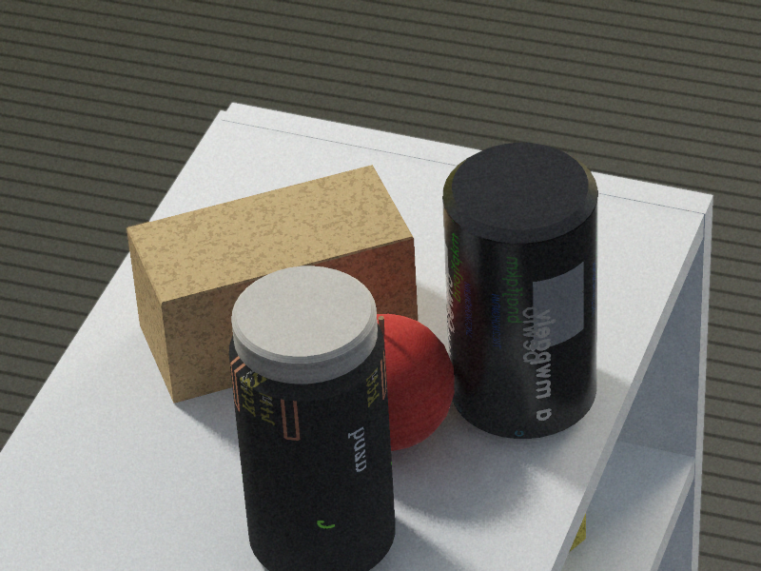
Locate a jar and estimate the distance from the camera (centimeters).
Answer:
[313, 422], 115.4 centimeters

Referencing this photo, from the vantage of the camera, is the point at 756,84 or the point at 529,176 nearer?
the point at 529,176

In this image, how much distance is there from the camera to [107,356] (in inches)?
52.68

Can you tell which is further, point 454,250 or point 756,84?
point 756,84

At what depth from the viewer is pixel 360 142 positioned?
4.749 feet

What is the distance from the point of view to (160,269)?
4.227 ft

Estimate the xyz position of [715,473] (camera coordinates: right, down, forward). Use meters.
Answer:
(0.327, 0.183, 2.820)

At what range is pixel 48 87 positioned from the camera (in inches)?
131.23

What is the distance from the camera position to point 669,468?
59.02 inches

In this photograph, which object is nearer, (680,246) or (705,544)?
(680,246)

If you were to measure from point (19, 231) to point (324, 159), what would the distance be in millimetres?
1741

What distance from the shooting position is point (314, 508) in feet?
3.893

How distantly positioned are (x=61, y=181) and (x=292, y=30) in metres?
0.363

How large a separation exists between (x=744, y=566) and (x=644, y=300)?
4.649 ft

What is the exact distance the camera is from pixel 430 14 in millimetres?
3405

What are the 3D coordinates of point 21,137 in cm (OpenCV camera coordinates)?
(-40.5, -16.7, 326.5)

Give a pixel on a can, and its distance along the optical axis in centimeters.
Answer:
[521, 288], 122.1 centimeters

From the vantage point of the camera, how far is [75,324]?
3024 millimetres
